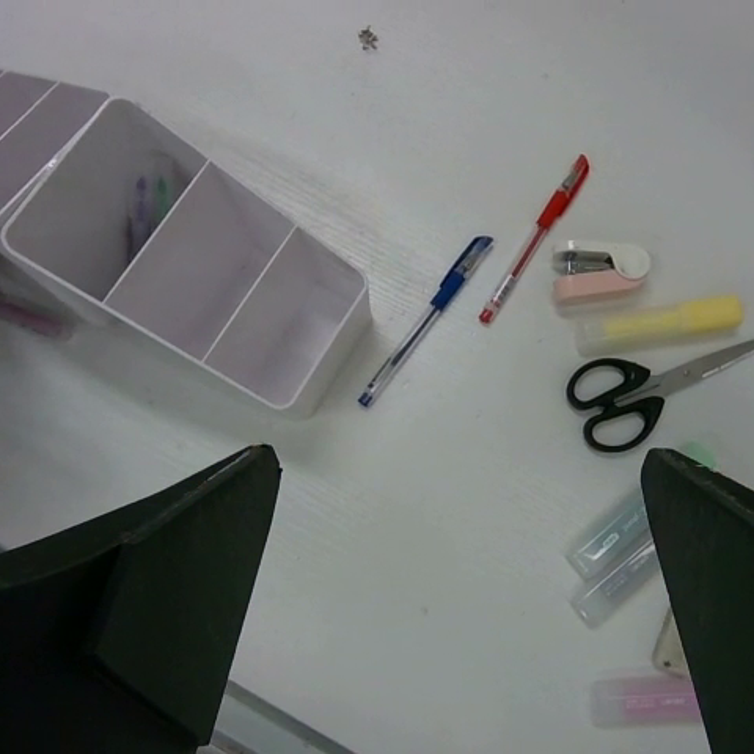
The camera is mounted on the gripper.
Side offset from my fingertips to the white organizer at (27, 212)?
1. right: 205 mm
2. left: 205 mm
2

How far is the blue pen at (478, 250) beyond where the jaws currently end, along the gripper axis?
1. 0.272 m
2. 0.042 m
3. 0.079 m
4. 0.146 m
1

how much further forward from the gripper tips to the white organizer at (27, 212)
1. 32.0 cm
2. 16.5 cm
2

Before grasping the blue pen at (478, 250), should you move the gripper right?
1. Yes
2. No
1

